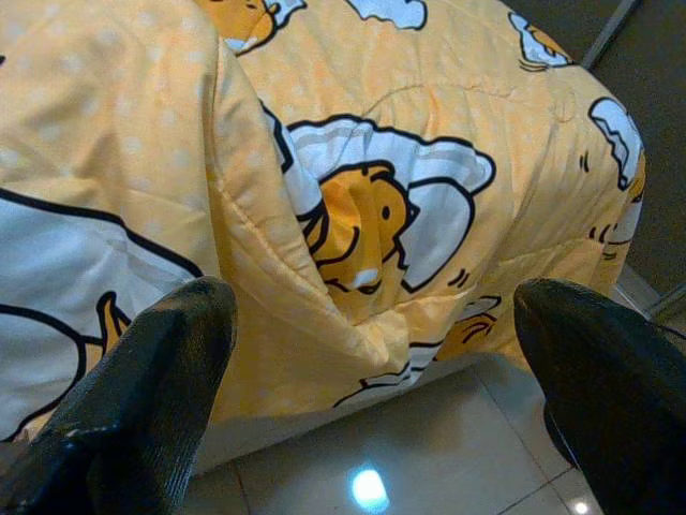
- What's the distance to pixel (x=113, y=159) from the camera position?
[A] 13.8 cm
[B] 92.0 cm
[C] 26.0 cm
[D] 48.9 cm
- [C]
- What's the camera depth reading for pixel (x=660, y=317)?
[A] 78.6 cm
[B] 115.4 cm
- [B]
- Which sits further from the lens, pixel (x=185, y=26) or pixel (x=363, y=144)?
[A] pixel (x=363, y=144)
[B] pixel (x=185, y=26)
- [A]
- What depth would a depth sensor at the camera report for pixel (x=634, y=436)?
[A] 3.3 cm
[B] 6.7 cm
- [B]
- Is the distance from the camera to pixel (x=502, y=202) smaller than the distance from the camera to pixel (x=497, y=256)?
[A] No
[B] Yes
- [B]
